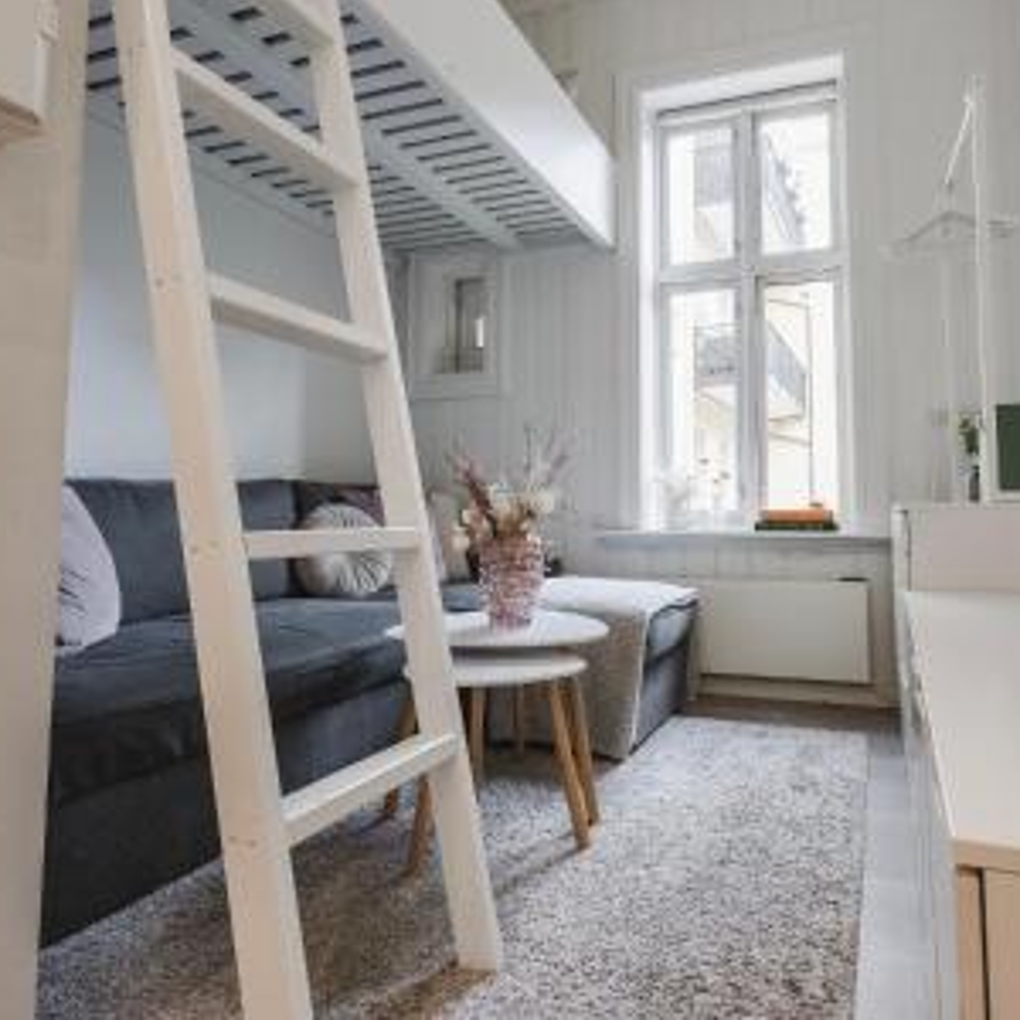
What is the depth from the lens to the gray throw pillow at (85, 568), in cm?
198.7
